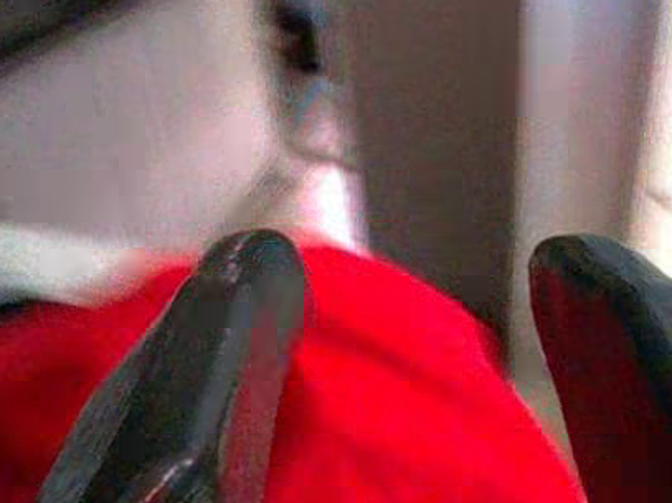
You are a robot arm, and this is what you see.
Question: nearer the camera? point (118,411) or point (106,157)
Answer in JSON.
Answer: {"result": "point (118,411)"}

